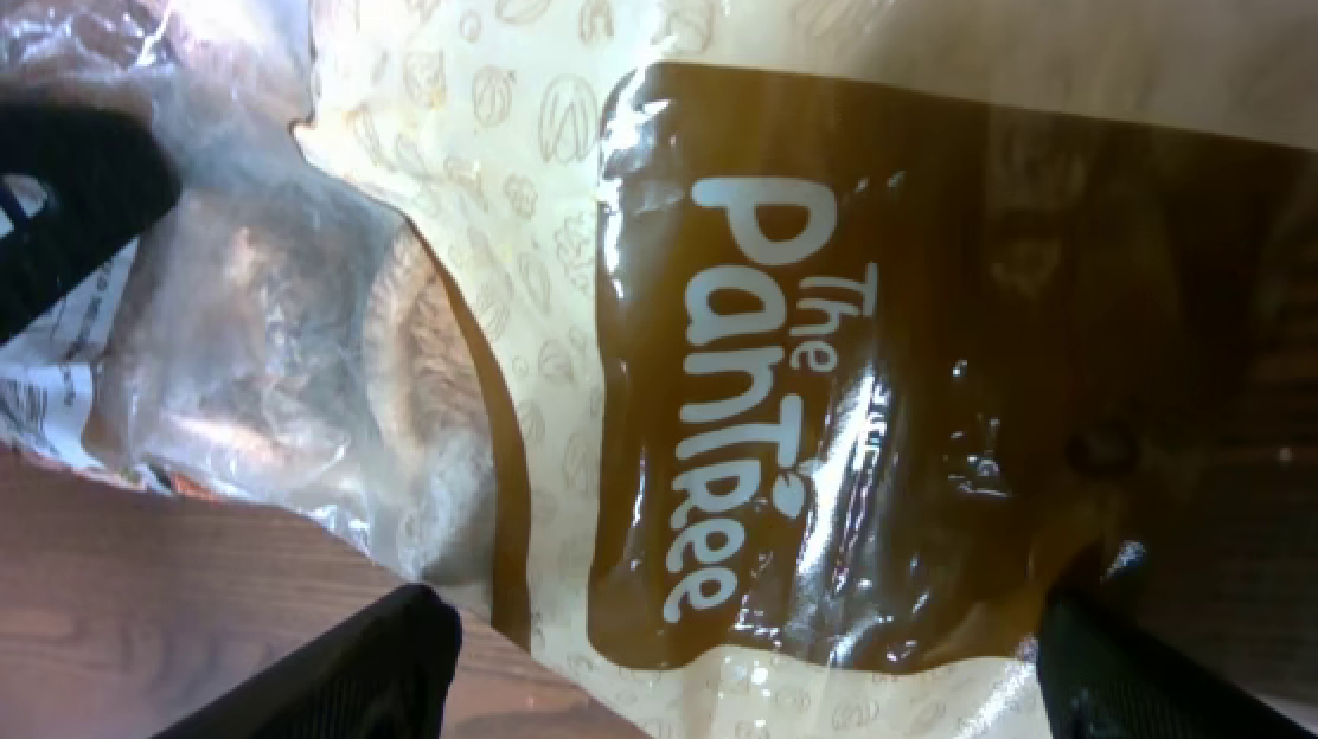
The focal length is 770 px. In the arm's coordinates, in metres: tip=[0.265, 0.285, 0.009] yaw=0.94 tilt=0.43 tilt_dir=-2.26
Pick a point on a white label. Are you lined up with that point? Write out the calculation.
White label: at (50, 356)
Going straight down, the gripper lands at: (773, 591)
Gap right in the image ≈ -0.132 m
Gap up in the image ≈ 0.014 m
Image right, in the arm's axes = (cos(yaw), sin(yaw)) = (cos(0.94), sin(0.94)) = (0.590, 0.808)
Image up, in the arm's axes = (-sin(yaw), cos(yaw)) = (-0.808, 0.590)
Move = gap right * image right + gap up * image up = -0.132 * (0.590, 0.808) + 0.014 * (-0.808, 0.590) = (-0.089, -0.098) m
New position = tip + move = (0.265, 0.285) + (-0.089, -0.098) = (0.176, 0.187) m
Distance to move = sqrt((-0.089)^2 + (-0.098)^2) = 0.132 m
Lined up (within 0.02 m)? 0.132 >= 0.02, so no
